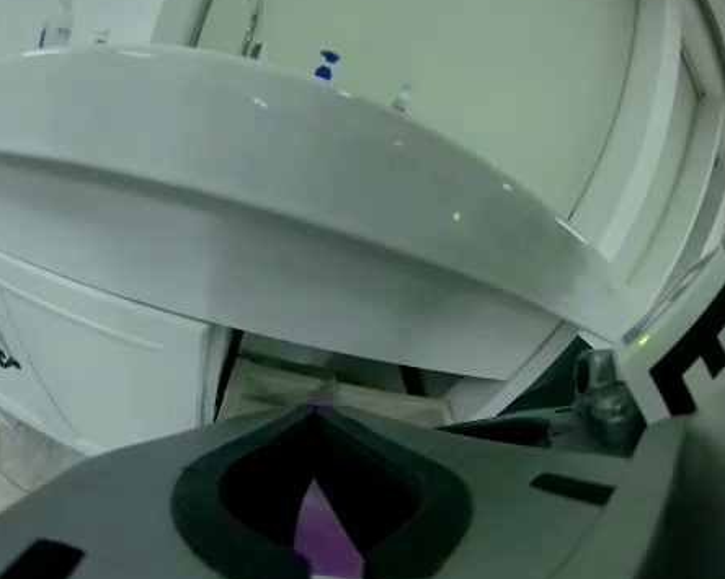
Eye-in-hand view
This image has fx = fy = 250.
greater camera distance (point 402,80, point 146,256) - point 402,80
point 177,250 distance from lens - 107 mm
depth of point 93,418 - 178 mm
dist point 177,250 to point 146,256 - 22 mm
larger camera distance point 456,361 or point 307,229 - point 456,361
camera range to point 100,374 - 143 mm
